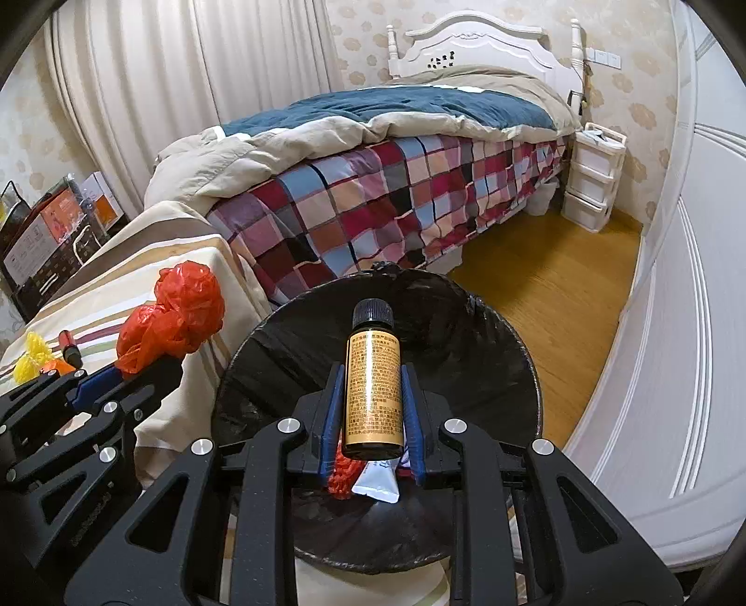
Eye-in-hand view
Operator: Which side of the image would the red bag at 177,308 move toward on its way to the white wrapper at 378,480, the left or the right?
Robot: right
Operator: Toward the red bag at 177,308 in the image: is the white wrapper at 378,480 moved up or down?
Robot: up
Operator: Quick check: is the small amber bottle at 373,382 more than 5 centimetres wide?
Robot: no
